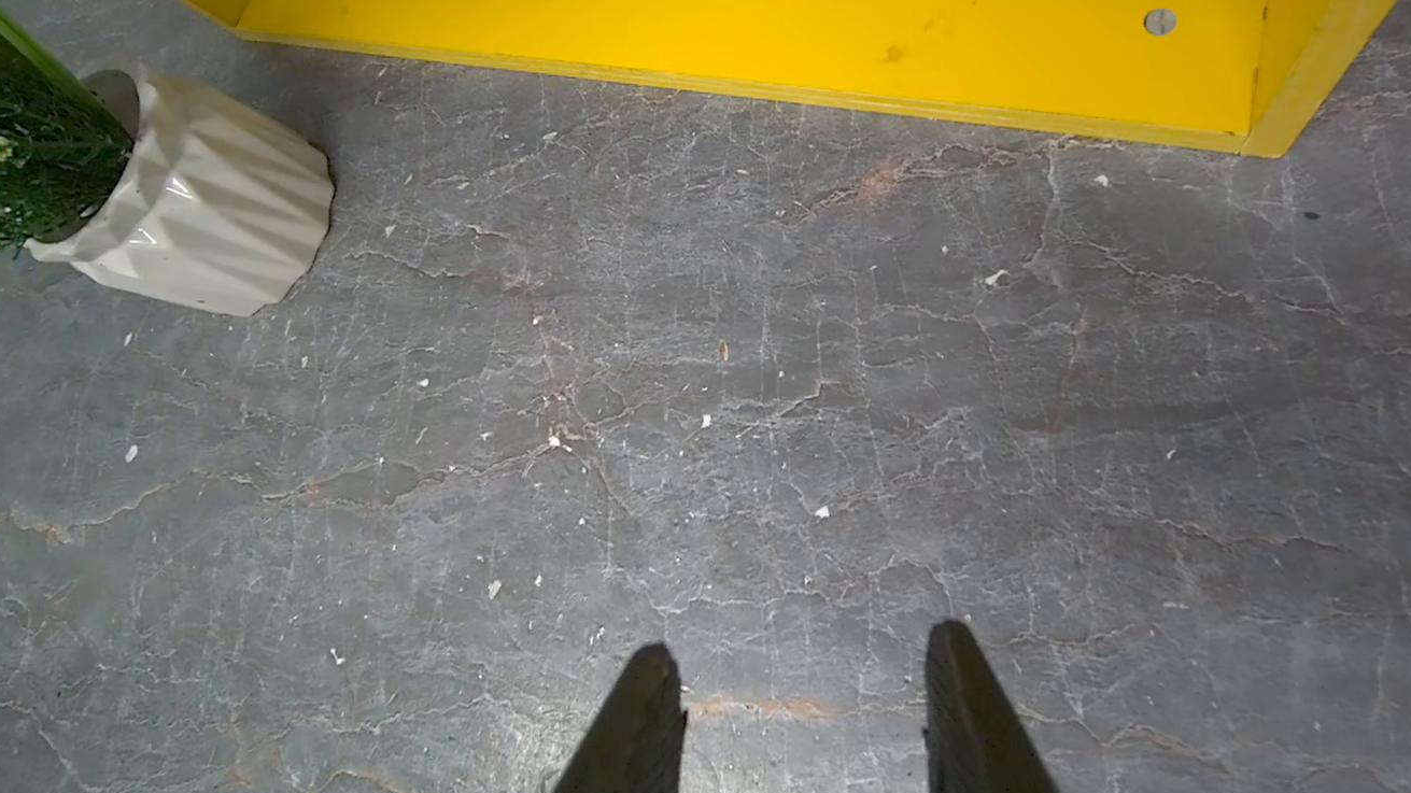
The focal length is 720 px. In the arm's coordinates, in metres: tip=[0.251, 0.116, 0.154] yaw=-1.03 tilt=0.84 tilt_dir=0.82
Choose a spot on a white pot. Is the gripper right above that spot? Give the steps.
White pot: at (211, 222)
Where the gripper would land: (924, 624)
Gap right in the image ≈ -0.283 m
Gap up in the image ≈ 0.140 m
Image right, in the arm's axes = (cos(yaw), sin(yaw)) = (cos(-1.03), sin(-1.03)) = (0.515, -0.857)
Image up, in the arm's axes = (-sin(yaw), cos(yaw)) = (0.857, 0.515)
Move = gap right × image right + gap up × image up = -0.283 × (0.515, -0.857) + 0.140 × (0.857, 0.515) = (-0.026, 0.315) m
Target = tip + move = (0.251, 0.116) + (-0.026, 0.315) = (0.225, 0.431) m
Length of the move = √((-0.026)² + 0.315²) = 0.316 m
Lined up (within 0.02 m)? 0.316 ≥ 0.02, so no
